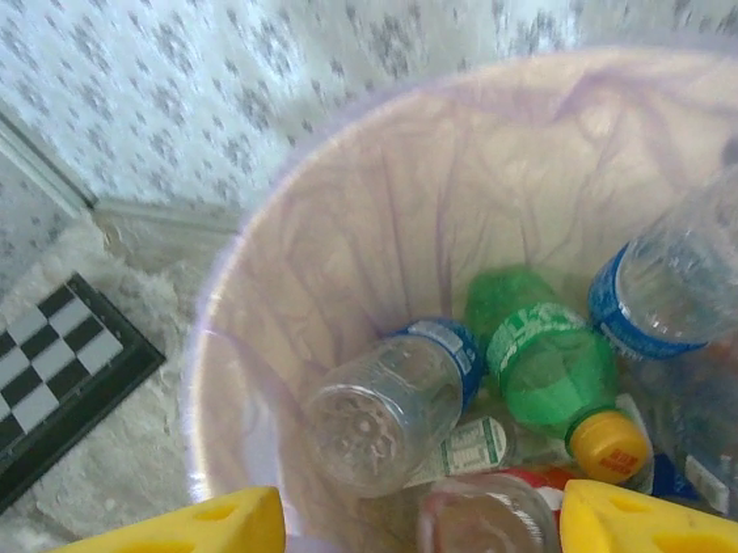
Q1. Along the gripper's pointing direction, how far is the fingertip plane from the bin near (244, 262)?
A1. 12.4 cm

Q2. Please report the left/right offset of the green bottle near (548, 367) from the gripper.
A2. 6.5 cm right

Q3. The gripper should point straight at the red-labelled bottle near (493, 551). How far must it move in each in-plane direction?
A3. 2.6 cm right and 8.1 cm down

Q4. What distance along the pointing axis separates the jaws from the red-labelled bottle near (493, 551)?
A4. 5.8 cm

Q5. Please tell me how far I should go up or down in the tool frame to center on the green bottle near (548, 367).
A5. 6.1 cm down

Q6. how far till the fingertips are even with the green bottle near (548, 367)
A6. 15.2 cm

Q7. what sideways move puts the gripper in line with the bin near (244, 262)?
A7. 7.0 cm left

